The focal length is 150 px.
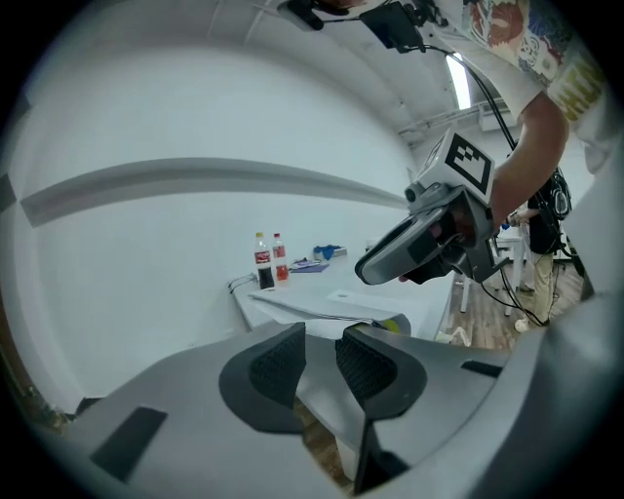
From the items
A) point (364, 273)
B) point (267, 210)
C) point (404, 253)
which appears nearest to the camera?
point (404, 253)

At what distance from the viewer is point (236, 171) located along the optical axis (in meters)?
0.865

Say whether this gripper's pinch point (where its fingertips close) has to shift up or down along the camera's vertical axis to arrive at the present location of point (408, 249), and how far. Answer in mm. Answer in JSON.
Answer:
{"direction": "up", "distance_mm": 54}

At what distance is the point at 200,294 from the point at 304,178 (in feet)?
3.816

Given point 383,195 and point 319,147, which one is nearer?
point 319,147

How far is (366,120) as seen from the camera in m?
1.609

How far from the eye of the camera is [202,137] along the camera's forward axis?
0.609 metres

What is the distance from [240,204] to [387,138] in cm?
249.9

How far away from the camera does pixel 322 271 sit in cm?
80.6

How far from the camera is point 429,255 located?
116mm

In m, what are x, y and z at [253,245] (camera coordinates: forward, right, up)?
(0.954, -0.422, 0.031)

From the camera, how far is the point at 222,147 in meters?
0.688

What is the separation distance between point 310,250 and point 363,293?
84.1 centimetres

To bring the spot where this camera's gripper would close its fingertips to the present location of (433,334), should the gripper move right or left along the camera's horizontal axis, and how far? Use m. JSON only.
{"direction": "right", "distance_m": 0.196}

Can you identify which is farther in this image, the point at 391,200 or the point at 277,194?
the point at 391,200

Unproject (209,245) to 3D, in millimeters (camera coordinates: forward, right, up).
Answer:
(786, -655, 28)

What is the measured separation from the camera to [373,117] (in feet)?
5.761

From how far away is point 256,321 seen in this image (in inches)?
13.53

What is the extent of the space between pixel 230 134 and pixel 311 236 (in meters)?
0.953

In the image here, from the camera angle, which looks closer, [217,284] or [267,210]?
[217,284]

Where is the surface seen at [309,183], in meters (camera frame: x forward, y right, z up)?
(1.231, -0.060, 0.582)

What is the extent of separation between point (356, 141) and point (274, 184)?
1141 mm

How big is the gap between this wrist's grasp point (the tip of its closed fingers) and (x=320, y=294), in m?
0.379

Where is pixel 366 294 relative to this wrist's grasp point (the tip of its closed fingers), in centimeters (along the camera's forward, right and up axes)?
(29.4, 13.6, -7.7)

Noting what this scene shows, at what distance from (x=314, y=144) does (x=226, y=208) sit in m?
0.867

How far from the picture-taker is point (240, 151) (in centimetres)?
75.2

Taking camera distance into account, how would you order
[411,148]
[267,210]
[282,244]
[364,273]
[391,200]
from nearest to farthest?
[364,273] → [282,244] → [267,210] → [391,200] → [411,148]
